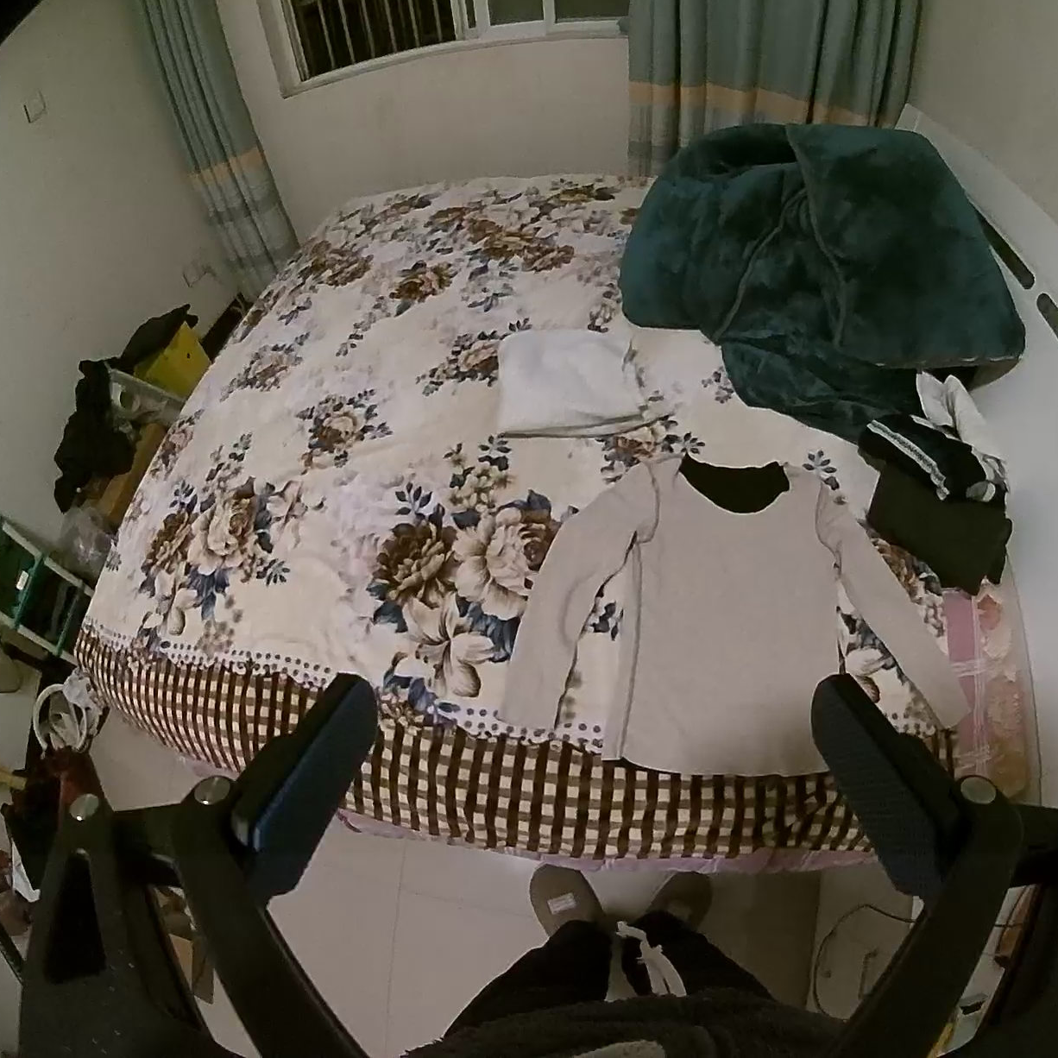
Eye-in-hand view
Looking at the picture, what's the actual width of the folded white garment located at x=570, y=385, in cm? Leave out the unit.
23.9
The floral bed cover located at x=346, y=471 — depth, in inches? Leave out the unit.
34.0
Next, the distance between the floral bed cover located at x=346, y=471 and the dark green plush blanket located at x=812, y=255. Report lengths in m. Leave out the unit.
1.004
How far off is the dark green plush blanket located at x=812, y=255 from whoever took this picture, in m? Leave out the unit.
0.929
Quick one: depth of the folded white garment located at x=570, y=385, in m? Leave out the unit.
0.855
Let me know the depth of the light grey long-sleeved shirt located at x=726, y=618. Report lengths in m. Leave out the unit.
0.715
